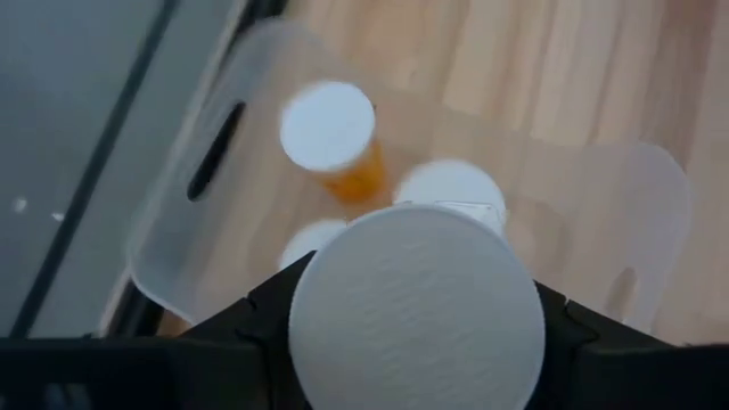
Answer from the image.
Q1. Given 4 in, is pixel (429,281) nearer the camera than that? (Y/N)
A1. Y

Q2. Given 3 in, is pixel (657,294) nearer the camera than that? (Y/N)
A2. N

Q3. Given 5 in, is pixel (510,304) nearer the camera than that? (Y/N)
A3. Y

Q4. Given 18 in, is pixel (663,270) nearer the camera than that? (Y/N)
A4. Y

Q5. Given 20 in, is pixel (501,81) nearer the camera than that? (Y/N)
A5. Y

